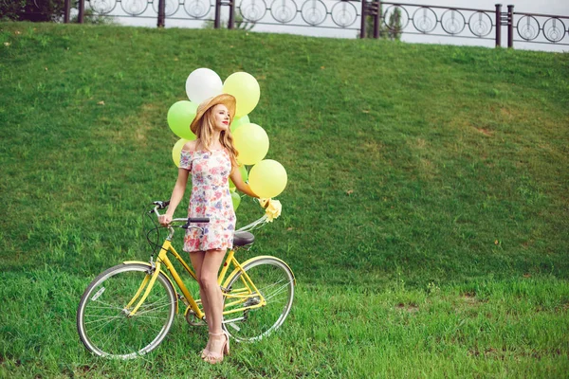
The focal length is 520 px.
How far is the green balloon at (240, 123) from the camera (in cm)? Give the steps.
Edge pixels: (230, 127), (249, 117)
Real size ≈ 17.9 cm
Apparent size = √((249 − 230)² + (127 − 117)²) = 21 px
Depth = focal length × real size ÷ apparent size = 520 × 17.9 ÷ 21 = 443.2 cm
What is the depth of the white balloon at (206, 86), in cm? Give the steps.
Edge pixels: (186, 93), (219, 76)
Real size ≈ 30.1 cm
Apparent size = √((219 − 186)² + (93 − 76)²) = 37 px
Depth = focal length × real size ÷ apparent size = 520 × 30.1 ÷ 37 = 423.0 cm
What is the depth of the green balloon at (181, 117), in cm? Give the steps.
Edge pixels: (182, 100), (182, 138)
Real size ≈ 30.3 cm
Apparent size = 138 − 100 = 38 px
Depth = focal length × real size ÷ apparent size = 520 × 30.3 ÷ 38 = 414.6 cm
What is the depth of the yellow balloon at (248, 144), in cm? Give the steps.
Edge pixels: (250, 123), (250, 165)
Real size ≈ 32.9 cm
Apparent size = 165 − 123 = 42 px
Depth = focal length × real size ÷ apparent size = 520 × 32.9 ÷ 42 = 407.3 cm
